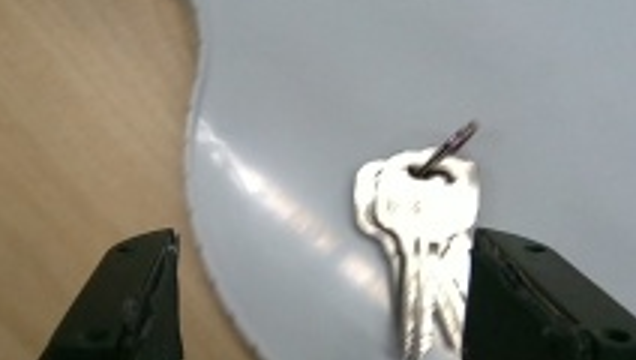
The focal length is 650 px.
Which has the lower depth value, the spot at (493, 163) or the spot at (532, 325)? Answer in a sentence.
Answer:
In the comparison between the spot at (493, 163) and the spot at (532, 325), the closer to the camera is the spot at (532, 325).
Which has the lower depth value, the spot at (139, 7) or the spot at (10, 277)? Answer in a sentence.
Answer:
In the comparison between the spot at (139, 7) and the spot at (10, 277), the closer to the camera is the spot at (10, 277).
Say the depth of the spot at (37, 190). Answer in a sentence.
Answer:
Relative to the camera, the spot at (37, 190) sits at a depth of 187 millimetres.
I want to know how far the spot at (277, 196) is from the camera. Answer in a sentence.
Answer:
Looking through the camera, the spot at (277, 196) is about 177 millimetres away.
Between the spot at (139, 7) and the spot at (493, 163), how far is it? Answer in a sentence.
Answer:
Measured point to point, the spot at (493, 163) and the spot at (139, 7) are 118 millimetres apart.
